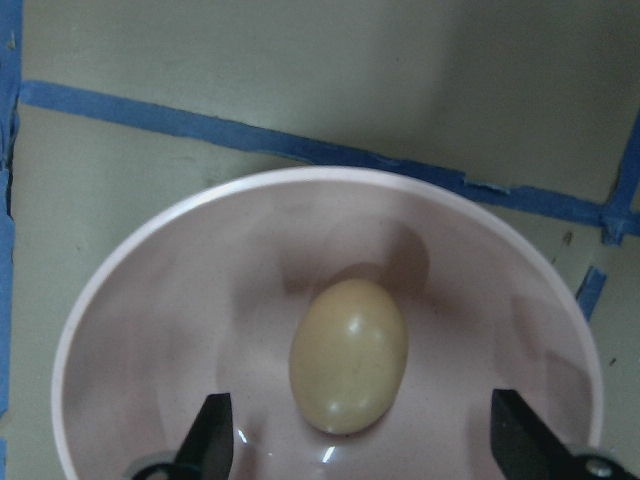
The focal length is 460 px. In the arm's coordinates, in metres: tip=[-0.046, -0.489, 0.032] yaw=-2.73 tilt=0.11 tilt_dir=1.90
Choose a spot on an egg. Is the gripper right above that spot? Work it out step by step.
Egg: at (350, 347)
Going straight down, the gripper lands at: (358, 408)
Gap right in the image ≈ -0.002 m
Gap up in the image ≈ 0.022 m
Image right, in the arm's axes = (cos(yaw), sin(yaw)) = (cos(-2.73), sin(-2.73)) = (-0.916, -0.400)
Image up, in the arm's axes = (-sin(yaw), cos(yaw)) = (0.400, -0.916)
Move = gap right × image right + gap up × image up = -0.002 × (-0.916, -0.400) + 0.022 × (0.400, -0.916) = (0.011, -0.019) m
Target = tip + move = (-0.046, -0.489) + (0.011, -0.019) = (-0.035, -0.508) m
Distance to move = √(0.011² + (-0.019)²) = 0.022 m
Lined up (within 0.02 m)? 0.022 ≥ 0.02, so no
